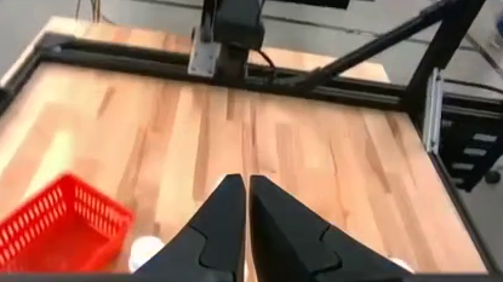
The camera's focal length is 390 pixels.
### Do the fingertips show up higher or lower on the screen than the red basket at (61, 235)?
higher

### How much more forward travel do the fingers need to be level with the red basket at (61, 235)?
0.316 meters

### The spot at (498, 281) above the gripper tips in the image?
no

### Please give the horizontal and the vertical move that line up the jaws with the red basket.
0.200 meters left, 0.244 meters down

